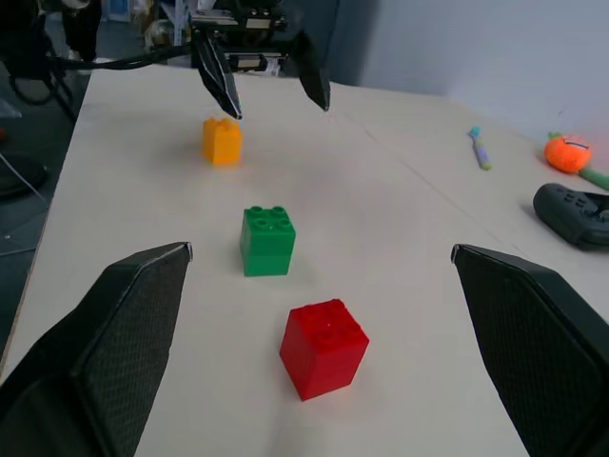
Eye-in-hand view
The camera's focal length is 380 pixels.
How much more remote from the camera is pixel (x=270, y=183) than pixel (x=255, y=402) (inches)? Leave out the unit. 7.5
Tell me the distance from the viewpoint to pixel (x=218, y=36). In inches, please. Leave out the unit. 12.1
Checking: how far is pixel (x=238, y=42) from my camera right now (inches)? Leave out the unit. 12.6
Quick one: depth of pixel (x=158, y=273) (inches)? Leave out the unit. 3.1
Of pixel (x=129, y=439) and pixel (x=178, y=273), which is a longer way from the camera? pixel (x=178, y=273)
what's the real distance pixel (x=270, y=183) to pixel (x=255, y=402)
In inches, please. Leave out the unit. 9.1
Work out how far pixel (x=129, y=439) is from pixel (x=178, y=273). In inches, please. Leave out the unit. 1.4
